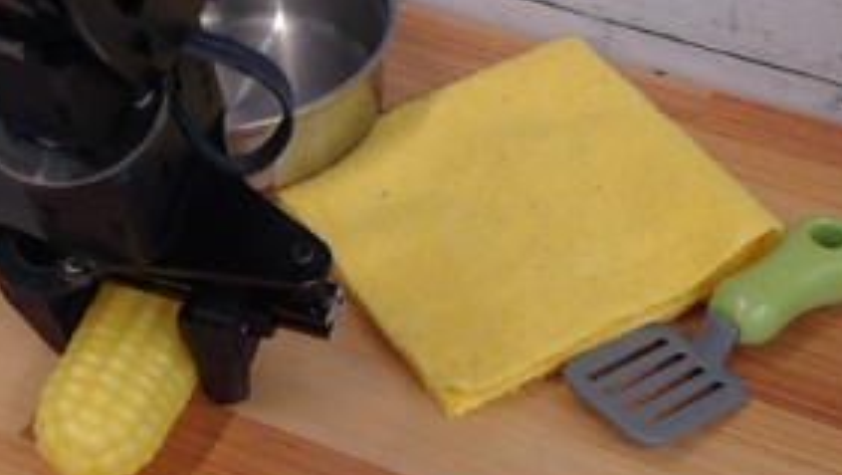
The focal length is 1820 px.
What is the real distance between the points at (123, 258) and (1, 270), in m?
0.039
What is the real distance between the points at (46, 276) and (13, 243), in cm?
1.1
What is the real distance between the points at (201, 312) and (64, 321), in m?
0.055
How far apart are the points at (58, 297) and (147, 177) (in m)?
0.070
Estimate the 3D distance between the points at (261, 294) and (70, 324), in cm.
6.5
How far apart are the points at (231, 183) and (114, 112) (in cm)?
5.6
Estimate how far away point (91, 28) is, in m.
0.323
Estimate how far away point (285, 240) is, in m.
0.405
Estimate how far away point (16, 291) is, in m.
0.436
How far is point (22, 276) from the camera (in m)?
0.429
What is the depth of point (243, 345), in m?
0.421
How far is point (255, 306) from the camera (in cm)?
41.9
